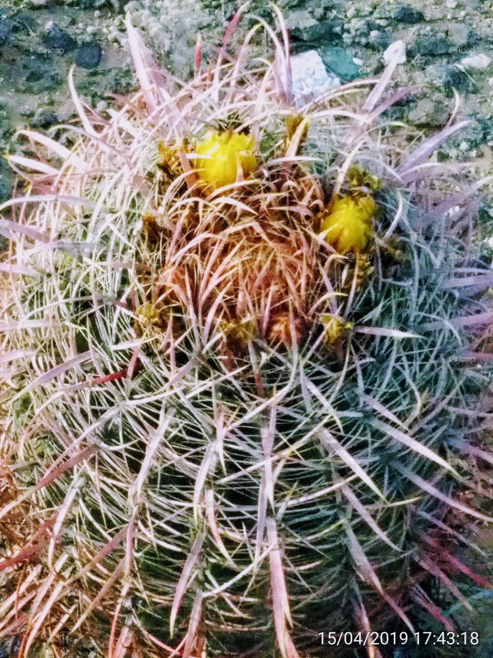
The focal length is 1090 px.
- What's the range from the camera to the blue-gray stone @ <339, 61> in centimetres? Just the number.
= 113.9
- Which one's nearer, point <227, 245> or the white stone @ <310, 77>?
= point <227, 245>
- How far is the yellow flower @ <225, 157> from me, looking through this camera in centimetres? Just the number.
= 65.9
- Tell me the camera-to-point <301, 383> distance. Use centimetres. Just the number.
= 64.4
